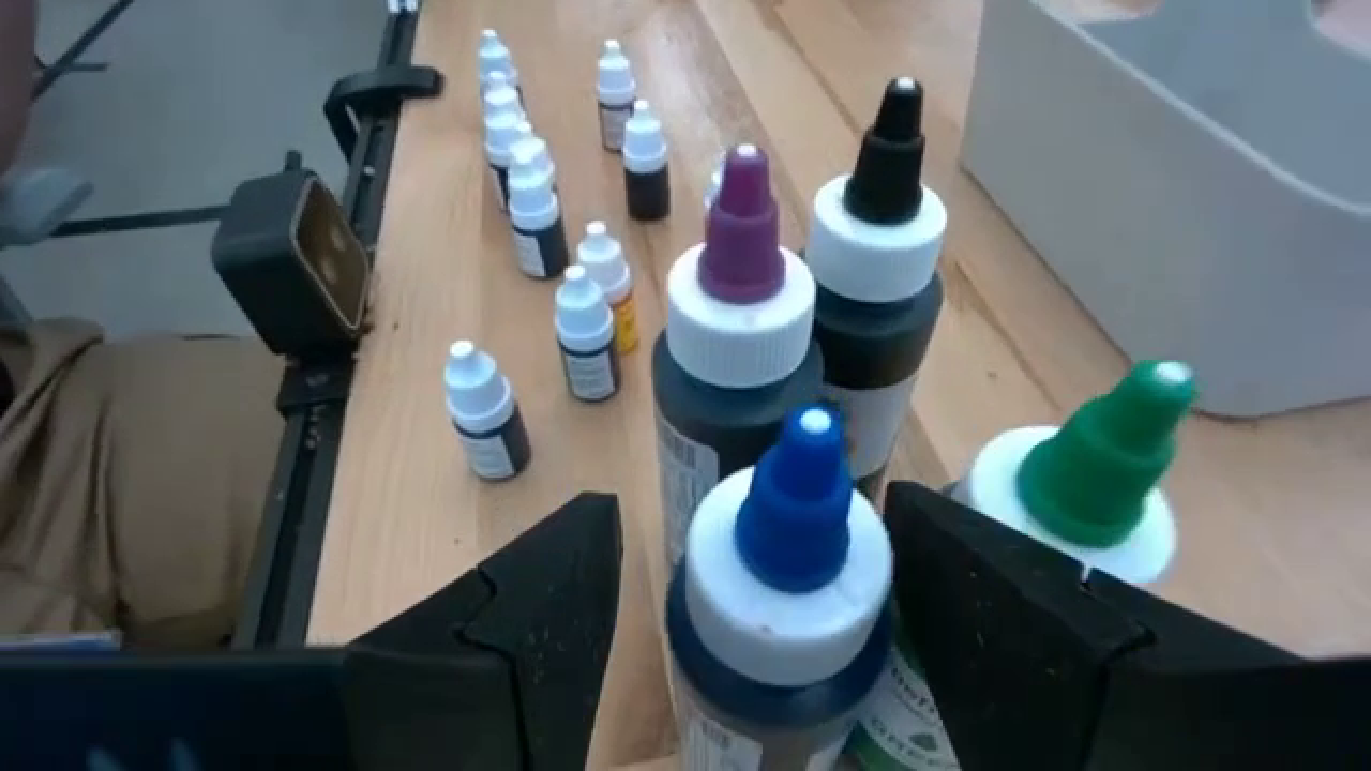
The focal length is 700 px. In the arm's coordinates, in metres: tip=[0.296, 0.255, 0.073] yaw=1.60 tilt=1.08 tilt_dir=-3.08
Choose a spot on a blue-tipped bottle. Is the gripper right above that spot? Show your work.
Blue-tipped bottle: pixel (797, 534)
Going straight down, the gripper lands at: (751, 689)
Gap right in the image ≈ 0.003 m
Gap up in the image ≈ -0.018 m (as if seen from straight overhead; perspective puts the point's pixel above the landing spot)
Image right, in the arm's axes = (cos(yaw), sin(yaw)) = (cos(1.60), sin(1.60)) = (-0.029, 1.000)
Image up, in the arm's axes = (-sin(yaw), cos(yaw)) = (-1.000, -0.029)
Move = gap right · image right + gap up · image up = 0.003 · (-0.029, 1.000) + (-0.018) · (-1.000, -0.029) = (0.018, 0.004) m
Target = tip + move = (0.296, 0.255) + (0.018, 0.004) = (0.314, 0.259) m
Distance to move = √(0.018² + 0.004²) = 0.018 m
Lined up (within 0.02 m)? 0.018 < 0.02, so yes
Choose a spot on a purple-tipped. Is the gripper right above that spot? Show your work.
Purple-tipped: pixel (737, 322)
Going straight down, the gripper lands at: (751, 689)
Gap right in the image ≈ -0.001 m
Gap up in the image ≈ 0.030 m
Image right, in the arm's axes = (cos(yaw), sin(yaw)) = (cos(1.60), sin(1.60)) = (-0.029, 1.000)
Image up, in the arm's axes = (-sin(yaw), cos(yaw)) = (-1.000, -0.029)
Move = gap right · image right + gap up · image up = -0.001 · (-0.029, 1.000) + 0.030 · (-1.000, -0.029) = (-0.030, -0.002) m
Target = tip + move = (0.296, 0.255) + (-0.030, -0.002) = (0.266, 0.253) m
Distance to move = √((-0.030)² + (-0.002)²) = 0.030 m
Lined up (within 0.02 m)? 0.030 ≥ 0.02, so no
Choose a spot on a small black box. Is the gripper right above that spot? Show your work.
Small black box: pixel (300, 255)
Going straight down, the gripper lands at: (751, 689)
Gap right in the image ≈ -0.134 m
Gap up in the image ≈ 0.116 m
Image right, in the arm's axes = (cos(yaw), sin(yaw)) = (cos(1.60), sin(1.60)) = (-0.029, 1.000)
Image up, in the arm's axes = (-sin(yaw), cos(yaw)) = (-1.000, -0.029)
Move = gap right · image right + gap up · image up = -0.134 · (-0.029, 1.000) + 0.116 · (-1.000, -0.029) = (-0.112, -0.137) m
Target = tip + move = (0.296, 0.255) + (-0.112, -0.137) = (0.184, 0.118) m
Distance to move = √((-0.112)² + (-0.137)²) = 0.177 m
Lined up (within 0.02 m)? 0.177 ≥ 0.02, so no
